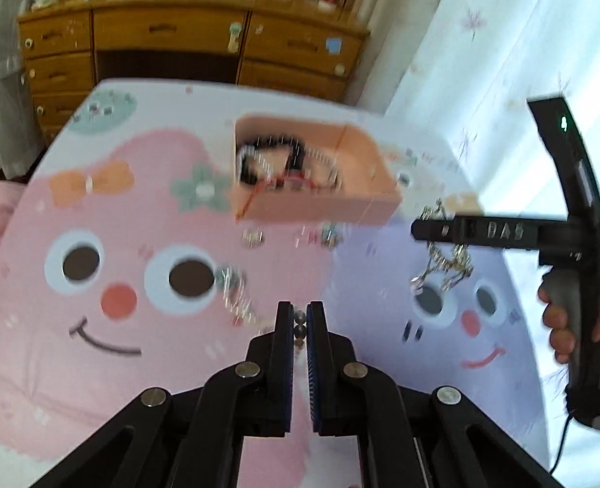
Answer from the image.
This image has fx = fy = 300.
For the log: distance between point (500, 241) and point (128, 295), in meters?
I get 0.276 meters.

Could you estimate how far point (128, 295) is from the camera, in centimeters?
Close to 22.7 centimeters.

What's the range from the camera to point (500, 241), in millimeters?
About 139 millimeters from the camera.

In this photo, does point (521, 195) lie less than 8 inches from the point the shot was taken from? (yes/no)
no

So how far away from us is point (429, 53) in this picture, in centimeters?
Maybe 45.6 centimeters.

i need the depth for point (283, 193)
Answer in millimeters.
Maybe 276 millimeters.

